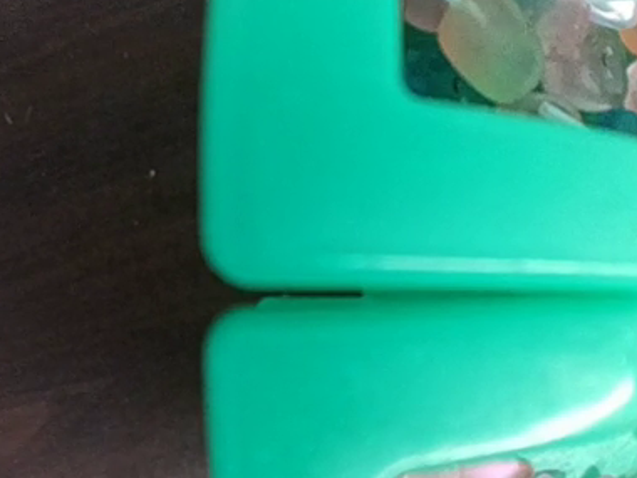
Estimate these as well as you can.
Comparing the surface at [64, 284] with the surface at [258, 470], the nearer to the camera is the surface at [258, 470].
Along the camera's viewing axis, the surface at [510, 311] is 2.1 inches out.
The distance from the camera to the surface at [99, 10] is 5.6 inches.
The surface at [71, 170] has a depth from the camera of 5.6 inches.
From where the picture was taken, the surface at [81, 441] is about 5.8 inches away.
